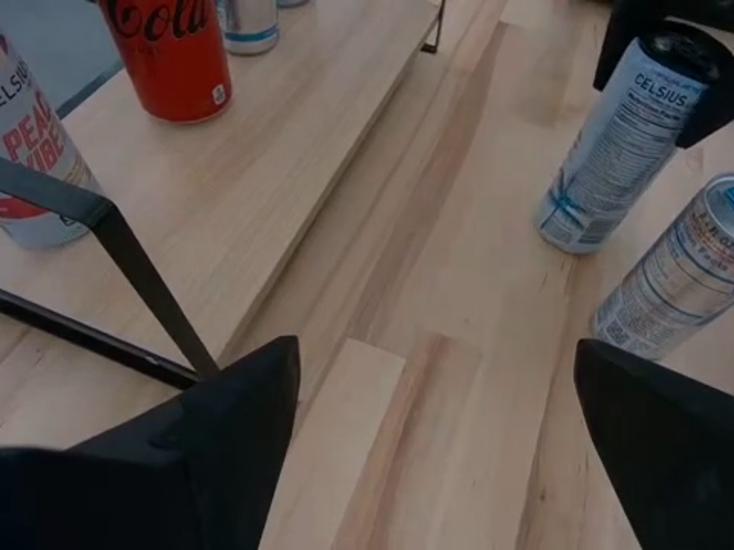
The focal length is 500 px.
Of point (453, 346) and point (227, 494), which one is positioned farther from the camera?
point (453, 346)

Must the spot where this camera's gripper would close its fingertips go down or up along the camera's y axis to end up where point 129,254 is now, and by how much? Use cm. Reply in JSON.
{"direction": "up", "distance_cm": 2.7}

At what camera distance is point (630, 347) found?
0.31m

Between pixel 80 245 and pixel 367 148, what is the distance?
22.7 cm

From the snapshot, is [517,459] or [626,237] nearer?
[517,459]

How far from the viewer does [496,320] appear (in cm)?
34.1

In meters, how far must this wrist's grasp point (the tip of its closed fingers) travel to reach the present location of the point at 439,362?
0.22

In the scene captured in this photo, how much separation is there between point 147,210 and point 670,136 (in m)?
0.32

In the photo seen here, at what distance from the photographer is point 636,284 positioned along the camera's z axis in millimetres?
283

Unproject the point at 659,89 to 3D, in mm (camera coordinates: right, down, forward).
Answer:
(158, -100, 254)

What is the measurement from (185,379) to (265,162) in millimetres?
155

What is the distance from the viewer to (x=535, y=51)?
51.4 cm

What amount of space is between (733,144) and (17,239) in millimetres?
584

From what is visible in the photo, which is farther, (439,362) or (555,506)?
(439,362)

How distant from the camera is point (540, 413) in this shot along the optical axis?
1.005 feet

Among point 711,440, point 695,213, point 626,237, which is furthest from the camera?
point 626,237

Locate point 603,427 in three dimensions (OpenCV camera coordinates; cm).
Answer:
(4.6, 3.0, 9.2)

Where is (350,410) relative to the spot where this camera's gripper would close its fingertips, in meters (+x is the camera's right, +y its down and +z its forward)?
(-0.028, 0.063, 0.197)

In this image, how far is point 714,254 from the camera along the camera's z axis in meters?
0.22

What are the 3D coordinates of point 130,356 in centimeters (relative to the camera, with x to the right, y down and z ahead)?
(-14.1, 4.9, 30.6)

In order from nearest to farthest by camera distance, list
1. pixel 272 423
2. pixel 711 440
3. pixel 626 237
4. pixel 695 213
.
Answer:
pixel 711 440 → pixel 272 423 → pixel 695 213 → pixel 626 237

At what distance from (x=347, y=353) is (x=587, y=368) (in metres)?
0.24

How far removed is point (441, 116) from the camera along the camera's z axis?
0.45 m

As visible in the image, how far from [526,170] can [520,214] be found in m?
0.05

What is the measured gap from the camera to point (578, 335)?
336 millimetres

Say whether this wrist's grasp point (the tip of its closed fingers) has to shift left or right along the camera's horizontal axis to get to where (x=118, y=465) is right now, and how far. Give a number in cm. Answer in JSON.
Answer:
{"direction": "left", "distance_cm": 4.2}

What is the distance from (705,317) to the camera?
0.833 feet
